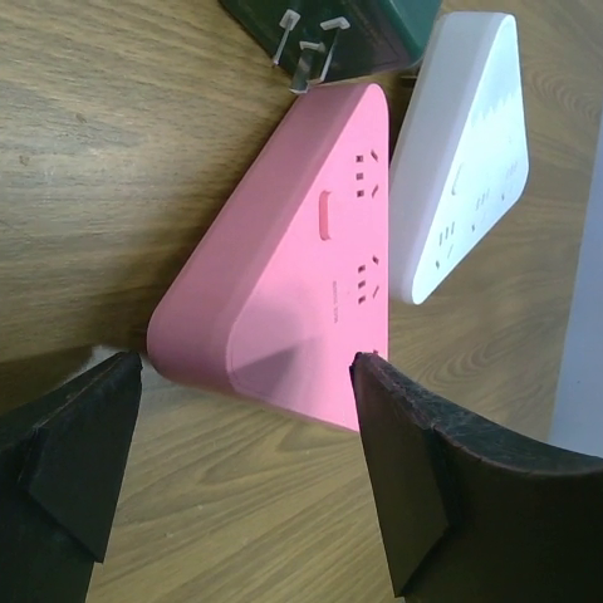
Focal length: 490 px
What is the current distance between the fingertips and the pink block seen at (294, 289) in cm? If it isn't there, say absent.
2.7 centimetres

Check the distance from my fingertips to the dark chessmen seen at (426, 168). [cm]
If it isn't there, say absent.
absent

